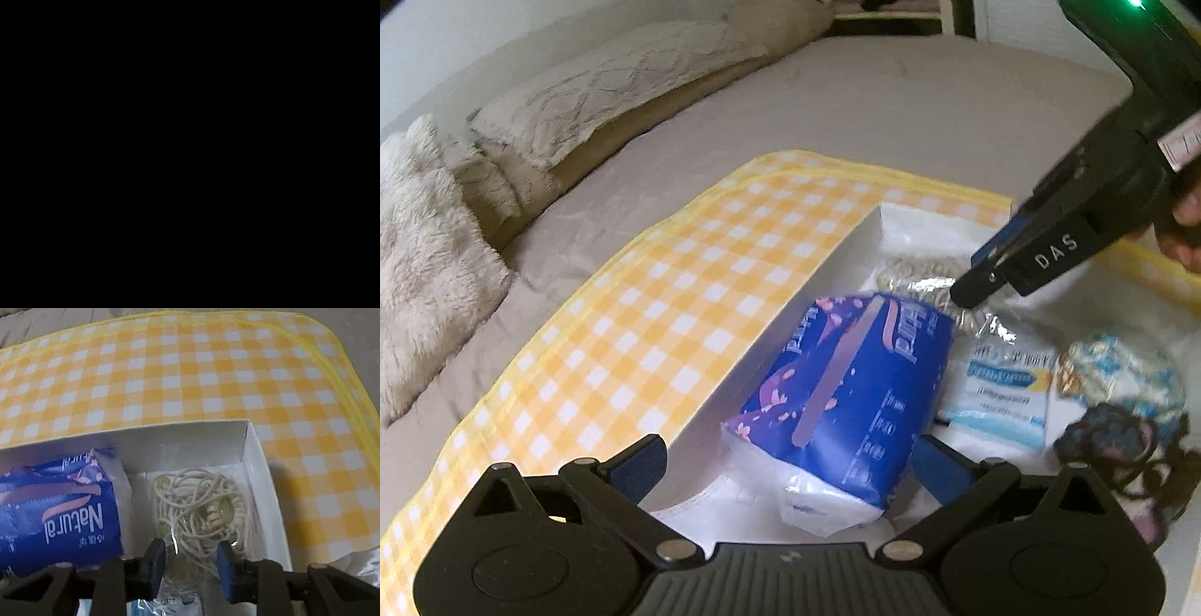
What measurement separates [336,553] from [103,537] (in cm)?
15.4

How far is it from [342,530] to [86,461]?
184 mm

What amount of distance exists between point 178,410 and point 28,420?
6.59 inches

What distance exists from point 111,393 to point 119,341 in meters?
0.094

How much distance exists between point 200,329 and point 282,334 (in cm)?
10.1

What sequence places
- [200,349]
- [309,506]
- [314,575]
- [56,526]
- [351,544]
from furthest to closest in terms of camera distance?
[200,349], [309,506], [351,544], [56,526], [314,575]

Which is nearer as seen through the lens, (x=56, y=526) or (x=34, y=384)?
(x=56, y=526)

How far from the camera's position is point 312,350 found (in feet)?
1.002

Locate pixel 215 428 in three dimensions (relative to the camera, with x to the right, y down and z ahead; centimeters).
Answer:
(1.7, -2.3, 19.9)

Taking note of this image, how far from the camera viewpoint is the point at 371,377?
0.911 feet

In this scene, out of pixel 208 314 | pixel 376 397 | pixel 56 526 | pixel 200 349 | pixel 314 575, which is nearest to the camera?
pixel 314 575

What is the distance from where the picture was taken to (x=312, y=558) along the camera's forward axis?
181mm

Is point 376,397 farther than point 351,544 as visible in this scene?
Yes

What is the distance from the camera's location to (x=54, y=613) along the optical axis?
6.0 centimetres

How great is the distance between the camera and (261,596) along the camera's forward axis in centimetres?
6.9

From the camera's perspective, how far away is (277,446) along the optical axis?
9.30 inches

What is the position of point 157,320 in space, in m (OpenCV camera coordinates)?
(-0.043, -0.189, 0.358)

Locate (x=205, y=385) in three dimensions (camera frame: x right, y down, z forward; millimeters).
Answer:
(15, -77, 285)

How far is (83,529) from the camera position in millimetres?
149

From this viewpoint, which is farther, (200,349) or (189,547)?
(200,349)

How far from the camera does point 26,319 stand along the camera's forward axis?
1.462ft

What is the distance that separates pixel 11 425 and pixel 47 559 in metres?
0.208

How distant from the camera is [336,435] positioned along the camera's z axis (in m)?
0.238
